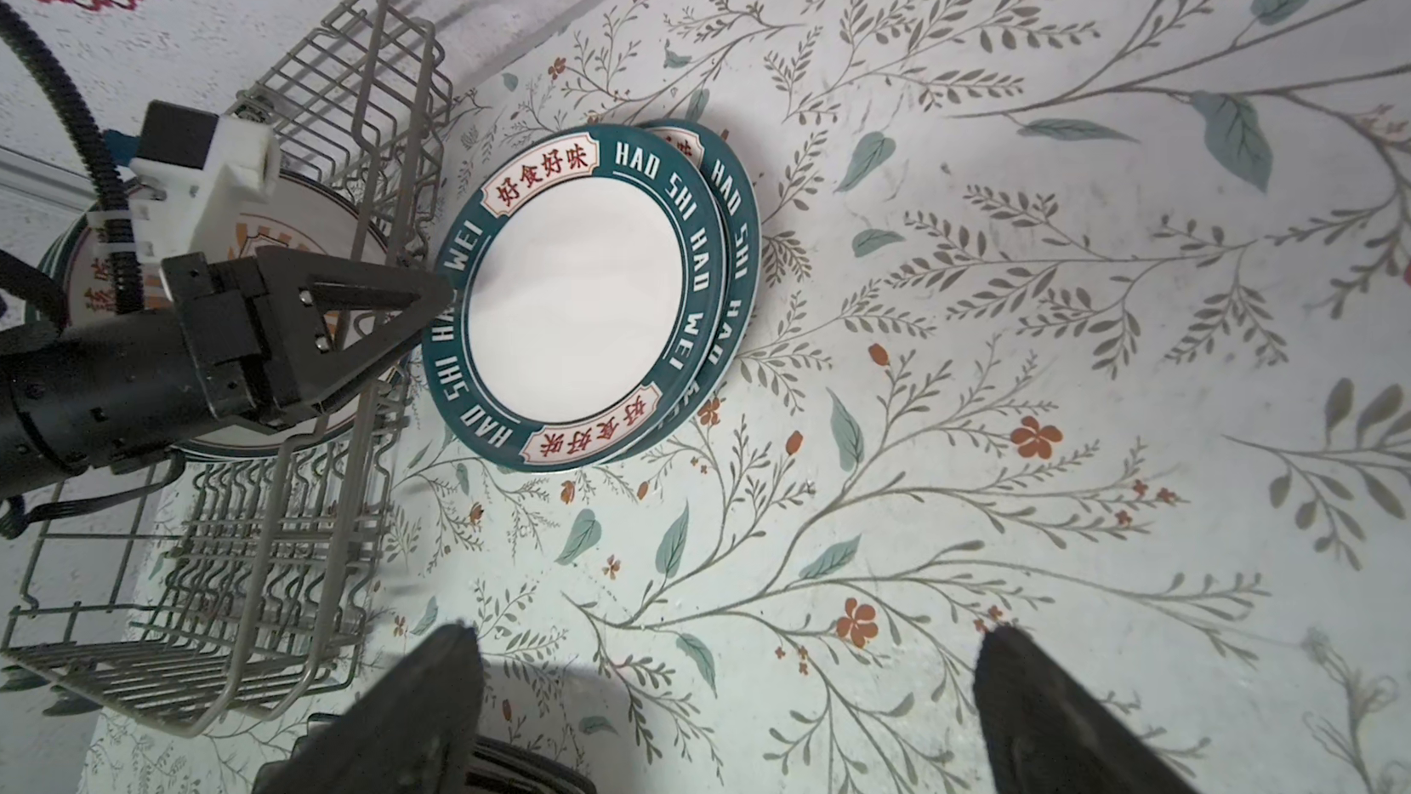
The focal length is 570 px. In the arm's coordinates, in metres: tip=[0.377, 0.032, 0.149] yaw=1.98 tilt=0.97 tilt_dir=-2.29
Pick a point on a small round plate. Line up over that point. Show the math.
Small round plate: pixel (687, 137)
Where the gripper would land: (927, 611)
Gap right in the image ≈ -0.093 m
Gap up in the image ≈ 0.217 m
Image right, in the arm's axes = (cos(yaw), sin(yaw)) = (cos(1.98), sin(1.98)) = (-0.398, 0.917)
Image up, in the arm's axes = (-sin(yaw), cos(yaw)) = (-0.917, -0.398)
Move = gap right × image right + gap up × image up = -0.093 × (-0.398, 0.917) + 0.217 × (-0.917, -0.398) = (-0.162, -0.172) m
Goal = tip + move = (0.377, 0.032) + (-0.162, -0.172) = (0.215, -0.140) m
Distance to move = √((-0.162)² + (-0.172)²) = 0.236 m
Lined up to begin with (within 0.02 m)? 0.236 ≥ 0.02, so no
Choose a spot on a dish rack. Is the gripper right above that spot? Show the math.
Dish rack: pixel (251, 591)
Where the gripper would land: (927, 611)
Gap right in the image ≈ -0.303 m
Gap up in the image ≈ 0.005 m
Image right, in the arm's axes = (cos(yaw), sin(yaw)) = (cos(1.98), sin(1.98)) = (-0.398, 0.917)
Image up, in the arm's axes = (-sin(yaw), cos(yaw)) = (-0.917, -0.398)
Move = gap right × image right + gap up × image up = -0.303 × (-0.398, 0.917) + 0.005 × (-0.917, -0.398) = (0.116, -0.280) m
Goal = tip + move = (0.377, 0.032) + (0.116, -0.280) = (0.493, -0.248) m
Distance to move = √(0.116² + (-0.280)²) = 0.303 m
Lined up (within 0.02 m)? 0.303 ≥ 0.02, so no
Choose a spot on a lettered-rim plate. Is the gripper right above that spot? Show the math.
Lettered-rim plate: pixel (602, 151)
Where the gripper would land: (927, 611)
Gap right in the image ≈ -0.143 m
Gap up in the image ≈ 0.220 m
Image right, in the arm's axes = (cos(yaw), sin(yaw)) = (cos(1.98), sin(1.98)) = (-0.398, 0.917)
Image up, in the arm's axes = (-sin(yaw), cos(yaw)) = (-0.917, -0.398)
Move = gap right × image right + gap up × image up = -0.143 × (-0.398, 0.917) + 0.220 × (-0.917, -0.398) = (-0.145, -0.219) m
Goal = tip + move = (0.377, 0.032) + (-0.145, -0.219) = (0.232, -0.187) m
Distance to move = √((-0.145)² + (-0.219)²) = 0.263 m
Lined up (within 0.02 m)? 0.263 ≥ 0.02, so no
